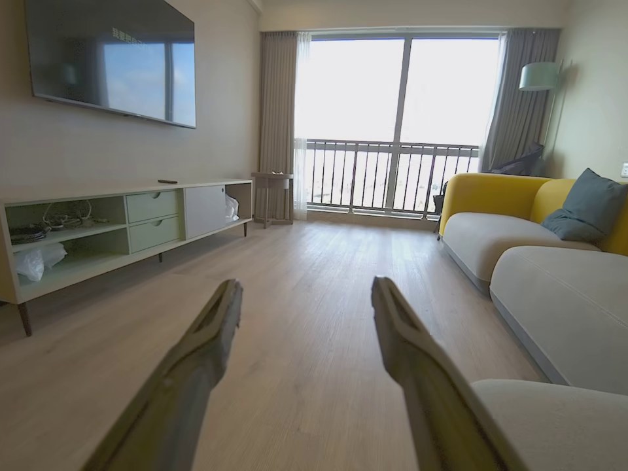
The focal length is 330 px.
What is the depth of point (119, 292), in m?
1.571
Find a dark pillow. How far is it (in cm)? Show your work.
Pixel: (581, 223)
Endpoints: (566, 240), (613, 181)
Size in pixels = sqrt((613 - 566)**2 + (240 - 181)**2) = 75 px
True size ~ 33.8 cm
Distance from the camera = focal length * true size / size in pixels = 330 * 33.8 / 75 = 148.7 cm
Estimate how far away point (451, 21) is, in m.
3.095
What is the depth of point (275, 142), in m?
3.590
